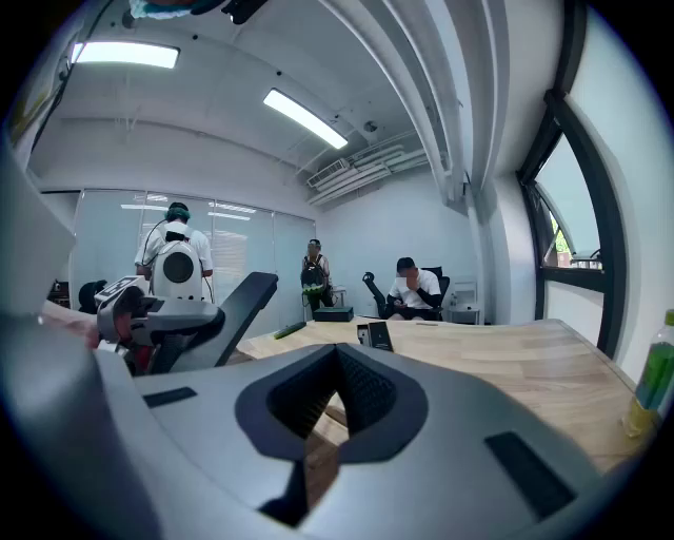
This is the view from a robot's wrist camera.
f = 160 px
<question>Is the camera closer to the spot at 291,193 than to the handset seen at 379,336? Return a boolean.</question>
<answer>False</answer>
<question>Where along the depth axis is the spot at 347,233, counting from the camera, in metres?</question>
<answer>3.461 metres.</answer>
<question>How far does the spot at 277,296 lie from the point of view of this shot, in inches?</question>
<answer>120.8 inches.</answer>
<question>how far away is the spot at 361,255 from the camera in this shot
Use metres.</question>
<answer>3.237 metres.</answer>
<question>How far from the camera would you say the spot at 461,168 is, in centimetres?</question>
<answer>119.2 centimetres.</answer>
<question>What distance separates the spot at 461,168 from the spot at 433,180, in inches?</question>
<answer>49.1 inches.</answer>
